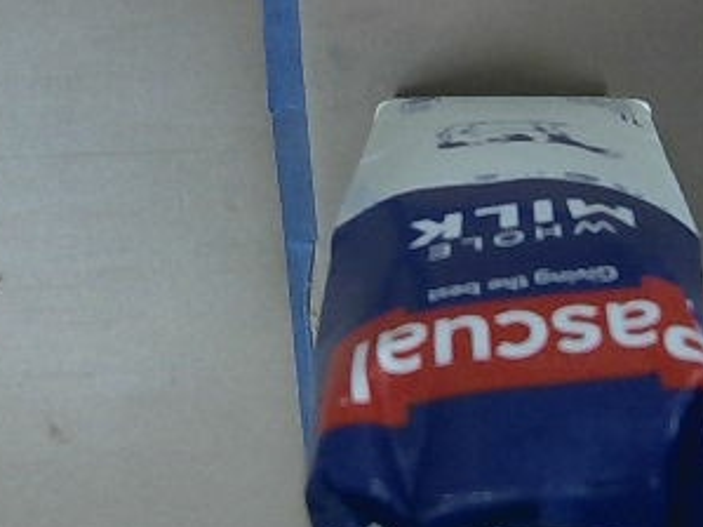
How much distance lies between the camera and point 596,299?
6.18 inches

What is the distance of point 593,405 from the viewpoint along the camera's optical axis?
0.470 feet

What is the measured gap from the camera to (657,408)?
14.2cm

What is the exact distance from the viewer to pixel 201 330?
34.1cm

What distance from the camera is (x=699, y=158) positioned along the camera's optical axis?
0.305m

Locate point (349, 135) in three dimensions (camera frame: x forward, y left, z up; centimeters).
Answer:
(31.3, 0.1, 3.7)

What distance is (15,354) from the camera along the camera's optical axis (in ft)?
1.146

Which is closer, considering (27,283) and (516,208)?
(516,208)

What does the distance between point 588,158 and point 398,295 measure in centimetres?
5.5

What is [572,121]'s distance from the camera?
0.227m

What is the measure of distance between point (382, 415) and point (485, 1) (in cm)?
17.6

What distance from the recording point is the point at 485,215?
0.184 meters

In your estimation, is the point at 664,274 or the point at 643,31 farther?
the point at 643,31

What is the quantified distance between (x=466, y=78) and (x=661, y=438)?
179 mm

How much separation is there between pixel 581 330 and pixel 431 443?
2.7 cm

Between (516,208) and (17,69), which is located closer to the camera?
(516,208)

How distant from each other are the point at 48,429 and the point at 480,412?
0.797ft

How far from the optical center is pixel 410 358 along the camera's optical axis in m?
0.154

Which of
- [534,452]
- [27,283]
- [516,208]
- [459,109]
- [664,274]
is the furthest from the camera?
[27,283]

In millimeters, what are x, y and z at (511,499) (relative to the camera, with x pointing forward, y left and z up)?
(138, -20, -30)

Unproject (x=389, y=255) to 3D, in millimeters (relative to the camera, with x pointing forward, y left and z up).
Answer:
(183, -6, 1)

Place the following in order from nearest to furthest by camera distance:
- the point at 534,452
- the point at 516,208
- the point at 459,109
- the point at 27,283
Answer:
the point at 534,452
the point at 516,208
the point at 459,109
the point at 27,283
